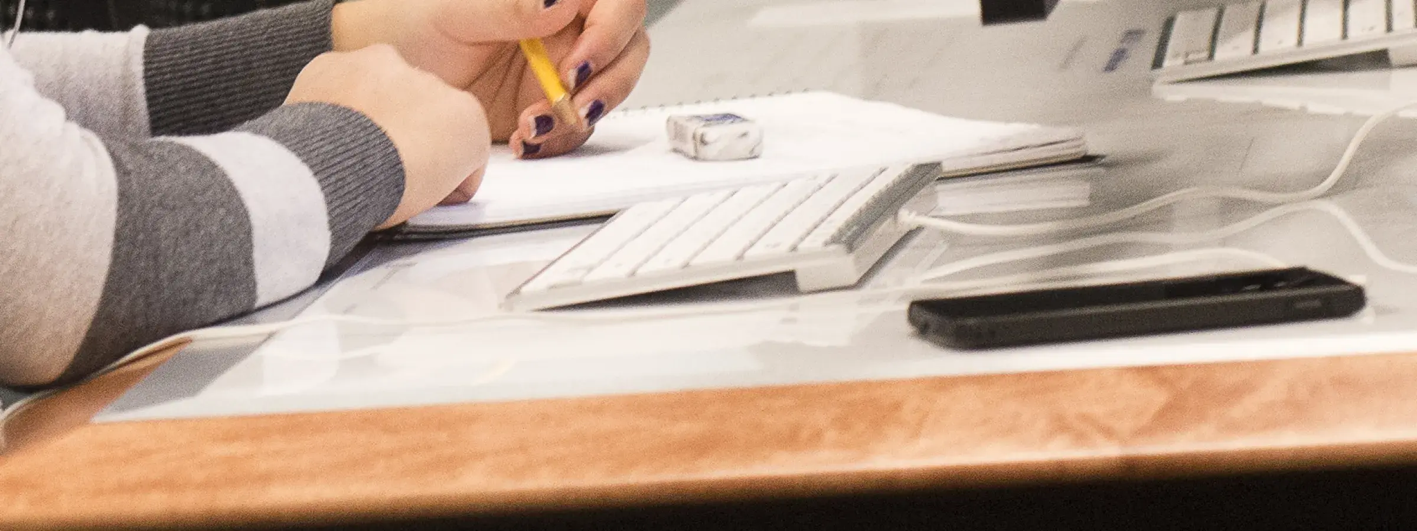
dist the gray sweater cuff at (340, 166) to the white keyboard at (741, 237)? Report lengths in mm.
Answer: 155 mm
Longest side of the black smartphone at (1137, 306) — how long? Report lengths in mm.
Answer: 124 mm
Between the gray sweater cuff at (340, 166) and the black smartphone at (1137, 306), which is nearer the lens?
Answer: the black smartphone
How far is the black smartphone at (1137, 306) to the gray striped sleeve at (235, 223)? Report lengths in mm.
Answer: 297 mm
